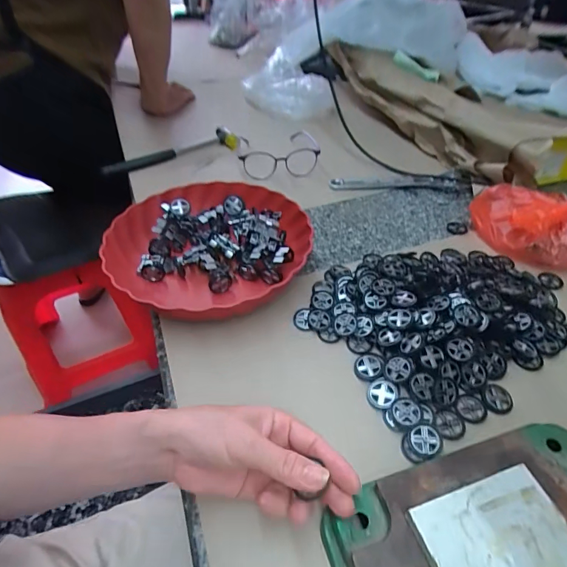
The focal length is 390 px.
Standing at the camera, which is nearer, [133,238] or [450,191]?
[133,238]

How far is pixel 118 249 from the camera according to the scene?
0.482m

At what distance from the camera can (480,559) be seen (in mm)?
237

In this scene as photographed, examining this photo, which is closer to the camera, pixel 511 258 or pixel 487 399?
pixel 487 399

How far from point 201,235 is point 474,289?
1.115ft

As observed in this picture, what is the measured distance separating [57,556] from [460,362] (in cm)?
43.9

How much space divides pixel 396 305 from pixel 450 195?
30.2 cm

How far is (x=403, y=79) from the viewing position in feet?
2.787

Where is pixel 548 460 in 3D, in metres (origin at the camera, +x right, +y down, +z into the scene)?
(0.197, 0.131, 0.292)

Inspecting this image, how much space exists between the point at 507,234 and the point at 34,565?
63.6 cm

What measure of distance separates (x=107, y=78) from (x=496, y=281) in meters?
0.854

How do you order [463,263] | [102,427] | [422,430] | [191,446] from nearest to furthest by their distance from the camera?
[191,446]
[102,427]
[422,430]
[463,263]

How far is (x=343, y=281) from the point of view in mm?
469

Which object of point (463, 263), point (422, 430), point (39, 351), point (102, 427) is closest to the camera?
point (102, 427)

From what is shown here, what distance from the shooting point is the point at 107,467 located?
28.5cm

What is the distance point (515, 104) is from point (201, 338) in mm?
765

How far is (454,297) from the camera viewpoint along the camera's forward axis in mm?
423

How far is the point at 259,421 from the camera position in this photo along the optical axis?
28.8 centimetres

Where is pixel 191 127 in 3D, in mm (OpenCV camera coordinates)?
(-203, -345, 868)

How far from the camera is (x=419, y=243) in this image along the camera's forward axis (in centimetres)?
54.9

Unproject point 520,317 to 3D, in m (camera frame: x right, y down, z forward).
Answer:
(0.251, 0.036, 0.416)

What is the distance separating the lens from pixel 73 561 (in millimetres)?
389

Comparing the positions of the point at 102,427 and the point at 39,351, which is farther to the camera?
the point at 39,351
